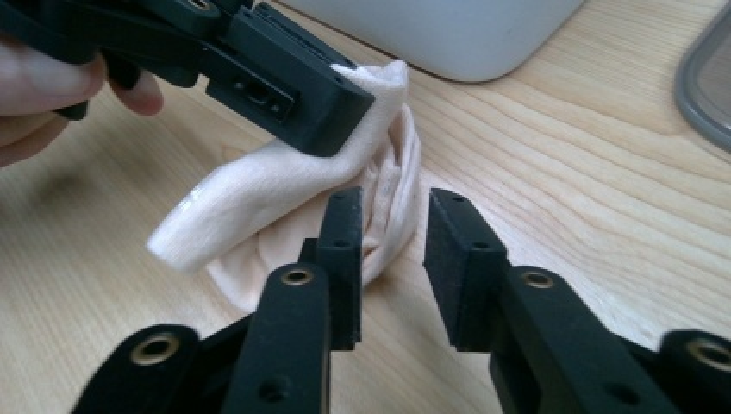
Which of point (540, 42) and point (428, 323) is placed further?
point (540, 42)

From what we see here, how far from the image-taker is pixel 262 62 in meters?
0.093

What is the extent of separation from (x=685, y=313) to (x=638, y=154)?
60 mm

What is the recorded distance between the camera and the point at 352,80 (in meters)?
0.102

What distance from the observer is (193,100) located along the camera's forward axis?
18.9 cm

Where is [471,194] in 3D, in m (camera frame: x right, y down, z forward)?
(0.040, -0.005, 0.142)

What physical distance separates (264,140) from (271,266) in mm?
74

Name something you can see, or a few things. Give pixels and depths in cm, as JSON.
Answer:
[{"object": "cream sock", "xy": [285, 183], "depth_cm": 10.5}]

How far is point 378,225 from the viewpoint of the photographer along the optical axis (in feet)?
0.380

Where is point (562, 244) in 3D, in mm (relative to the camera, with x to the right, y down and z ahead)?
(68, 13, 128)

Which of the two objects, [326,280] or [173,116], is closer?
[326,280]

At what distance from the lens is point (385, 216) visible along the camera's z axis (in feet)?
0.407

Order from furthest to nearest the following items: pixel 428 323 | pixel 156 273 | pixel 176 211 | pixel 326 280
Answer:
1. pixel 156 273
2. pixel 428 323
3. pixel 176 211
4. pixel 326 280

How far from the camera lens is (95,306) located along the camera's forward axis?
0.452 feet

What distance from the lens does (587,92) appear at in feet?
0.526

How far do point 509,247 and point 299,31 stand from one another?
96 millimetres

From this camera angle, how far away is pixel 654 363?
6.0cm

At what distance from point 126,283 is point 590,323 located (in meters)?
0.151
